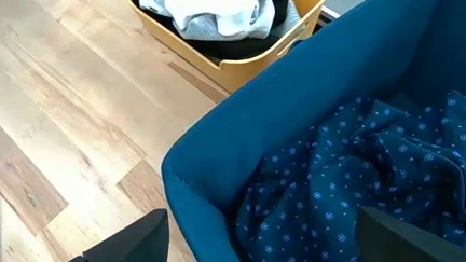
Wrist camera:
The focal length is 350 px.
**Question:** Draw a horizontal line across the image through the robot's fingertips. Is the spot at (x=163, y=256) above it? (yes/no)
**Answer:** No.

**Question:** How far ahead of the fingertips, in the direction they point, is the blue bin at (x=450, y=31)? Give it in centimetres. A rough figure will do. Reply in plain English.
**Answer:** For the fingertips to be even with the blue bin at (x=450, y=31), the arm must advance 21 cm.

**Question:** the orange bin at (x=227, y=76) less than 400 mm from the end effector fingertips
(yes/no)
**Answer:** Yes

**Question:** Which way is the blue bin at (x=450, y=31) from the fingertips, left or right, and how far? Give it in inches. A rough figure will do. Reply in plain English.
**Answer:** The lateral move that lines the hand up with the blue bin at (x=450, y=31) is 7 in right.

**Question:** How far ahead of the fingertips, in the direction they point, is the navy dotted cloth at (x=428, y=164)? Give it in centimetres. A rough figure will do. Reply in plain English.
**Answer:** Along the tool axis, the navy dotted cloth at (x=428, y=164) sits beyond the tool tip by 10 cm.

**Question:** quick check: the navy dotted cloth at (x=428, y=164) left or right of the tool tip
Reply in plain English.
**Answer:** Relative to my fingers, the navy dotted cloth at (x=428, y=164) is on my right.

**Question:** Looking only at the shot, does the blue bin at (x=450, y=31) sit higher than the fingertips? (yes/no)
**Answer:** Yes.

